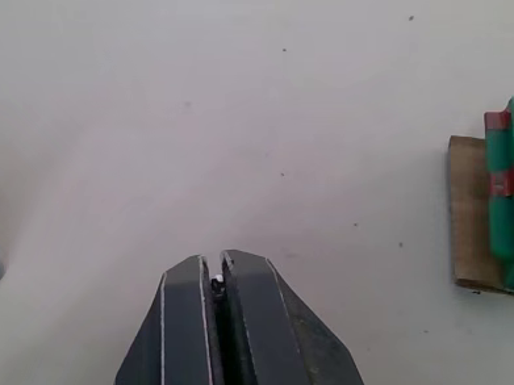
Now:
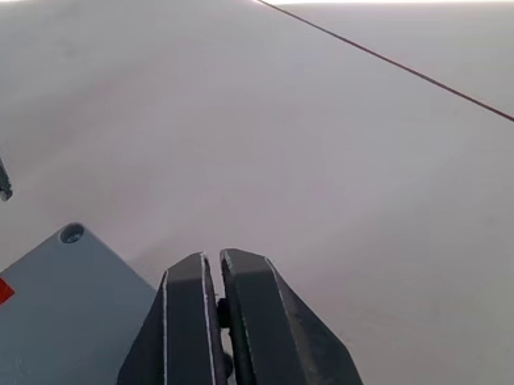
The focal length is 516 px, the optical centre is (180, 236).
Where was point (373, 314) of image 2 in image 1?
[144, 117]
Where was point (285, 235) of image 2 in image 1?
[61, 71]
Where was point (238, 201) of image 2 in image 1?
[14, 52]
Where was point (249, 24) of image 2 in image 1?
out of view
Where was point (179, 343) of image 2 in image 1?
on the gripper
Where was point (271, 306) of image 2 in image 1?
on the gripper
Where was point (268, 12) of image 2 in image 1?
out of view
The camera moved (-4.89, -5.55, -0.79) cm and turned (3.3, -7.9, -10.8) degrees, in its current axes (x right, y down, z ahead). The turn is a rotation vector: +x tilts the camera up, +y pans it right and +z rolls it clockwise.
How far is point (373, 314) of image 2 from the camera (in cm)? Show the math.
Same point in image 1: (144, 117)
Lens distortion: small
Corrected for the turn = (144, 117) rotated by (-3.3, 7.9, 10.8) degrees = (235, 150)
Disparity in y = 150 - 314 = -164 px
Pixels from centre = 150 - 236 = -86 px
Depth = (focal length × move down - pixels from centre × move ahead) / disparity = (516 × (-5.55) - (-86) × (-0.79)) / (-164) = (-2863.8 - 67.94) / (-164) = -2931.74 / (-164) = 17.9 cm
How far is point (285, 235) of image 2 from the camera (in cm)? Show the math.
Same point in image 1: (61, 71)
Lens distortion: small
Corrected for the turn = (61, 71) rotated by (-3.3, 7.9, 10.8) degrees = (164, 94)
Disparity in y = 94 - 235 = -141 px
Pixels from centre = 94 - 236 = -142 px
Depth = (focal length × move down - pixels from centre × move ahead) / disparity = (516 × (-5.55) - (-142) × (-0.79)) / (-141) = (-2863.8 - 112.18) / (-141) = -2975.98 / (-141) = 21.1 cm
